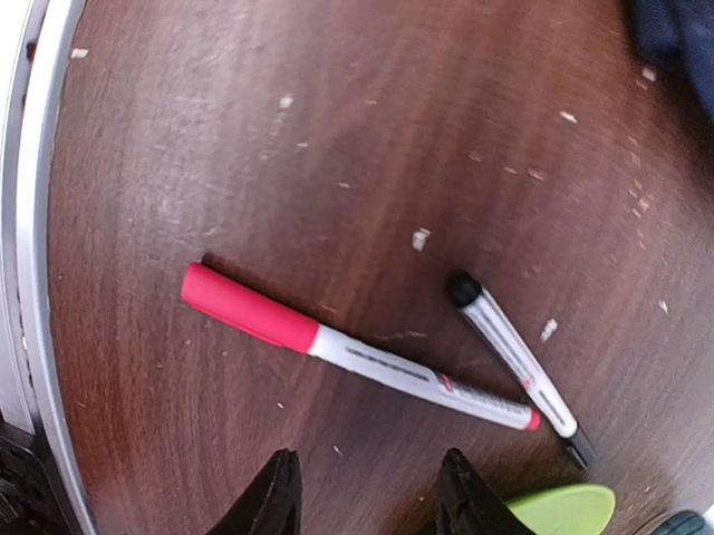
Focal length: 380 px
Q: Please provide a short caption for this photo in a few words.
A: Two markers on a wooden surface
Q: Please report the distance between the lens and the black-capped marker near (515, 366). (Unit: inches) No need to be exact.
A: 5 inches.
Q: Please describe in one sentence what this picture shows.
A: A red-capped marker and a smaller black-capped marker lie on a dark brown wood-grain surface, with dark gripper fingers and part of a bright green object at the bottom edge and dark blue material at the upper right.
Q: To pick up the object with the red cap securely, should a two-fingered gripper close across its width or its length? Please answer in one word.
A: Width
